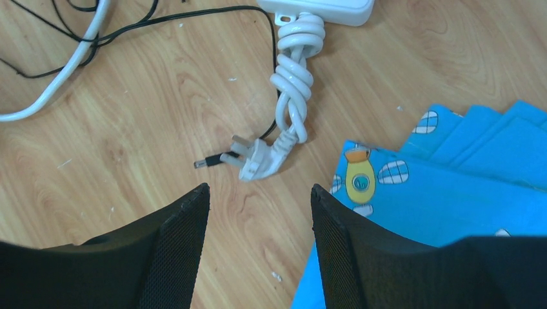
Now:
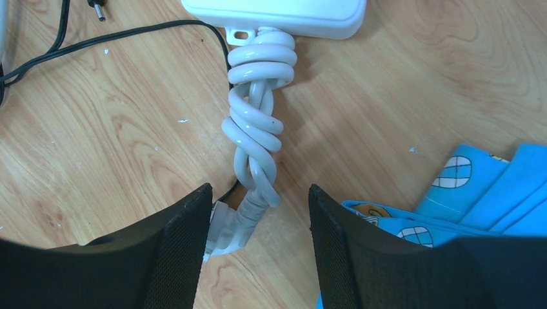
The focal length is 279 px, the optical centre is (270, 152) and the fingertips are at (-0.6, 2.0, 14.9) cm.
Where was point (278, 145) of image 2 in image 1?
[310, 94]
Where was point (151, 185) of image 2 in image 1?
[200, 128]
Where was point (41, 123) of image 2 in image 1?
[119, 76]
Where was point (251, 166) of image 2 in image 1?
[289, 107]
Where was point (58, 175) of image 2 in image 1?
[125, 118]
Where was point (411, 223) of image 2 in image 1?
[394, 158]
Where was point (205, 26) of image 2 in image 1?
[259, 11]
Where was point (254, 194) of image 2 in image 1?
[289, 130]
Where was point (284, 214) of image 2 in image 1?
[302, 155]
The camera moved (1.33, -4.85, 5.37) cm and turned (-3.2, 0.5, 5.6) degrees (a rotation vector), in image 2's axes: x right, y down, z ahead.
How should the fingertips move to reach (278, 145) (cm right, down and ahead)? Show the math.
Match in image 1: (310, 94)
Lens distortion: small
With the camera's turn undone = (310, 94) rotated by (3.2, -0.5, -5.6) degrees = (301, 74)
Shift in y = 74 - 145 = -71 px
Pixels from centre = 74 - 152 = -78 px
Depth = (focal length * move down - pixels from centre * move ahead) / shift = (279 * (-4.85) - (-78) * 5.37) / (-71) = (-1353.15 - (-418.86)) / (-71) = -934.29 / (-71) = 13.2 cm
Right of the camera = (x - centre x) * depth / focal length = (278 - 270) * 13.2 / 279 = 0.4 cm
Down from the camera = (y - centre y) * depth / focal length = (145 - 152) * 13.2 / 279 = -0.3 cm
From the fingertips = (right, down, depth) - fingertips = (0.4, -0.3, 13.2) - (-0.6, 2.0, 14.9) = (1.0, -2.3, -1.7) cm
Would closing now pinch that exact spot? no
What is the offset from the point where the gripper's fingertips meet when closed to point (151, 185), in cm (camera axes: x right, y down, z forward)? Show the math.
Match in image 1: (200, 128)
Lens distortion: small
With the camera's turn undone = (200, 128) rotated by (3.2, -0.5, -5.6) degrees = (194, 119)
Shift in y = 119 - 185 = -66 px
Pixels from centre = 119 - 152 = -33 px
Depth = (focal length * move down - pixels from centre * move ahead) / shift = (279 * (-4.85) - (-33) * 5.37) / (-66) = (-1353.15 - (-177.21)) / (-66) = -1175.94 / (-66) = 17.8 cm
Right of the camera = (x - centre x) * depth / focal length = (151 - 270) * 17.8 / 279 = -7.6 cm
Down from the camera = (y - centre y) * depth / focal length = (185 - 152) * 17.8 / 279 = 2.1 cm
From the fingertips = (right, down, depth) - fingertips = (-7.6, 2.1, 17.8) - (-0.6, 2.0, 14.9) = (-7.0, 0.1, 2.9) cm
Would closing now pinch that exact spot? no
